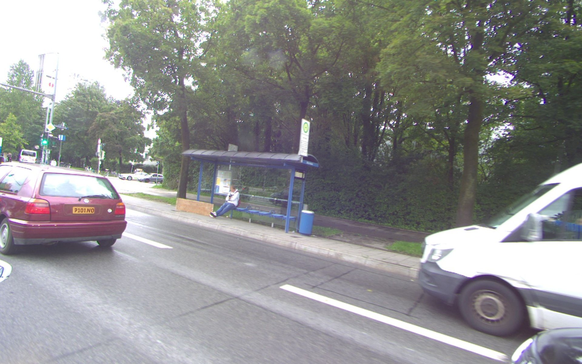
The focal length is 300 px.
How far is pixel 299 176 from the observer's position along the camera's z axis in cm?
1063

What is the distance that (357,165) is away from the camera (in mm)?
19297

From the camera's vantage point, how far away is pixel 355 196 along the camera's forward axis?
16.9 m

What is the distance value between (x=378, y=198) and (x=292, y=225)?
6219mm

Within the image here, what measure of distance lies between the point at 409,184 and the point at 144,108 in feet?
48.1

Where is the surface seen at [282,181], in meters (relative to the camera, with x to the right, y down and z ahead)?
(-0.65, -0.54, 19.48)

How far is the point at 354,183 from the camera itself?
16980mm

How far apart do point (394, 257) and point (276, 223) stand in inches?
218

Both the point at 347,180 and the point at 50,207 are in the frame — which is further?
the point at 347,180

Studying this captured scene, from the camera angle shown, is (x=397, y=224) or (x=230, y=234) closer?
(x=230, y=234)

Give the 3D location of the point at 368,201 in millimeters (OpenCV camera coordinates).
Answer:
(4215, 603, 16635)

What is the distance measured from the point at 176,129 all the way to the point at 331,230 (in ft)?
51.9

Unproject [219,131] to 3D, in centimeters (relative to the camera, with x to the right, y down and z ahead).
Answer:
(-546, -417, 2230)

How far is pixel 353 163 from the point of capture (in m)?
18.7

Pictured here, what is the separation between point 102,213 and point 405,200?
45.9ft

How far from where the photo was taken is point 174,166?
80.6 feet

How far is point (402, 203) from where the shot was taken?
1575cm

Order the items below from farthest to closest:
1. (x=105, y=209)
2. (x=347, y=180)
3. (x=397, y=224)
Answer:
(x=347, y=180) → (x=397, y=224) → (x=105, y=209)

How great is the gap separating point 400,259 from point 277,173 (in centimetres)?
1328

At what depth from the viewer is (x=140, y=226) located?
27.9 feet

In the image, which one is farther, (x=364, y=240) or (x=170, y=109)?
(x=170, y=109)

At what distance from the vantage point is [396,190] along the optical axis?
16.3m

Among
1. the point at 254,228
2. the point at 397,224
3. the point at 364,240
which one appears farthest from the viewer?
the point at 397,224
